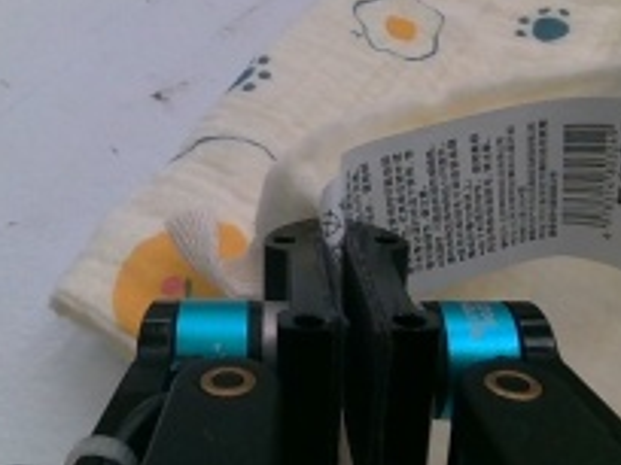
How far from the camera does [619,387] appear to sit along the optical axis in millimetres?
158

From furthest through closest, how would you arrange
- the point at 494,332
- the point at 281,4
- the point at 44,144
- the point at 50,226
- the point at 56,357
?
1. the point at 281,4
2. the point at 44,144
3. the point at 50,226
4. the point at 56,357
5. the point at 494,332

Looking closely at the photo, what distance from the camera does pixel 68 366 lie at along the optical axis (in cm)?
16.0

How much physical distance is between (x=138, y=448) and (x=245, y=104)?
0.420ft

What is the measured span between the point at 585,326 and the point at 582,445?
113mm

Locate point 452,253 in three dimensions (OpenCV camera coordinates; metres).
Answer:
(0.031, 0.005, 0.149)

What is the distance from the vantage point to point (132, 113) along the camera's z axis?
21.6 centimetres

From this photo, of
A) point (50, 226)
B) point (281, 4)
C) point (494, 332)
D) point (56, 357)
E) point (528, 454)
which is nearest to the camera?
point (528, 454)

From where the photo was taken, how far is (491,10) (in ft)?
0.713

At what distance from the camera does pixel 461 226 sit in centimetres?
14.5

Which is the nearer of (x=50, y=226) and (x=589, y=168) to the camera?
(x=589, y=168)

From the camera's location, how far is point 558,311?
170mm

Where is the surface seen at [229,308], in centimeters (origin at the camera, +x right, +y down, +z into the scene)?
(-1.1, 1.0, 8.8)

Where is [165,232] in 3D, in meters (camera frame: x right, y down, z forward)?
(-0.035, 0.000, 0.156)

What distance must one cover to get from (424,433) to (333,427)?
0.011 meters

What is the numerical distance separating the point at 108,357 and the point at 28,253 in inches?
1.68

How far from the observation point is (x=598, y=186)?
0.149 m

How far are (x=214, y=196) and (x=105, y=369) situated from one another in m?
0.051

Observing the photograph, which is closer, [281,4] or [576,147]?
[576,147]

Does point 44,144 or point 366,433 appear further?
point 44,144

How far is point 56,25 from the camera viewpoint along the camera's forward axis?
0.809ft

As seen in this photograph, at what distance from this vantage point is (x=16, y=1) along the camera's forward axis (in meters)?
0.257

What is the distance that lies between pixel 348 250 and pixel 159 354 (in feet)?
0.107
